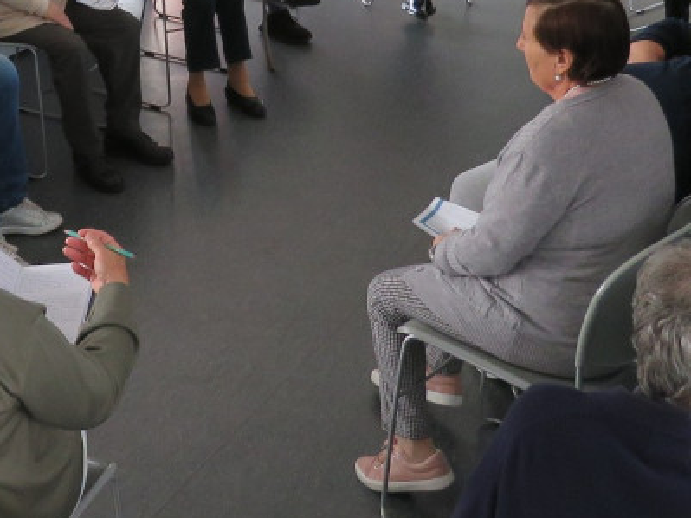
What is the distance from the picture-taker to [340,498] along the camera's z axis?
3327mm

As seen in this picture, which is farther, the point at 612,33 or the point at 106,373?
the point at 612,33

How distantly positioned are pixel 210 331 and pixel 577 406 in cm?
227

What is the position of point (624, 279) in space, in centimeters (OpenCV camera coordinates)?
(47, 3, 270)

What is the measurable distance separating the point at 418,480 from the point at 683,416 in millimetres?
1607

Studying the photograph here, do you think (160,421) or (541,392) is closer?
(541,392)

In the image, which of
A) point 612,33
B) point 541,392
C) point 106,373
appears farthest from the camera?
point 612,33

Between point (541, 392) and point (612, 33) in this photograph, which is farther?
point (612, 33)

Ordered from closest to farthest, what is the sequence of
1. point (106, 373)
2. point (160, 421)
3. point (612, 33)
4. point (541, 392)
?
point (541, 392) → point (106, 373) → point (612, 33) → point (160, 421)

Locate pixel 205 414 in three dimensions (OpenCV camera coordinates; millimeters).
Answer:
(-333, 366, 3597)

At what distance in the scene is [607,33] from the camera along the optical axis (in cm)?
285

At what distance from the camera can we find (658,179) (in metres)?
2.90

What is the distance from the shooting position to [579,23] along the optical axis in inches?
112

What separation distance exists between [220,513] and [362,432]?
1.55ft

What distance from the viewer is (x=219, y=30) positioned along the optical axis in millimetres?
5802

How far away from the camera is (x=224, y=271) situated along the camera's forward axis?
433cm

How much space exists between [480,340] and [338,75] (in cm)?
312

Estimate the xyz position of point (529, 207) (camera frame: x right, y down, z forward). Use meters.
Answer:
(0.33, -0.10, 2.84)

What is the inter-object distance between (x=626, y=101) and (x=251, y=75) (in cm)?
326

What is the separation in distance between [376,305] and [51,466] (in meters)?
0.98

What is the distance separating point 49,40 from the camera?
4.78m

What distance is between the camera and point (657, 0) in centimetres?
703

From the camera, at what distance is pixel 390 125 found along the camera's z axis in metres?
5.48
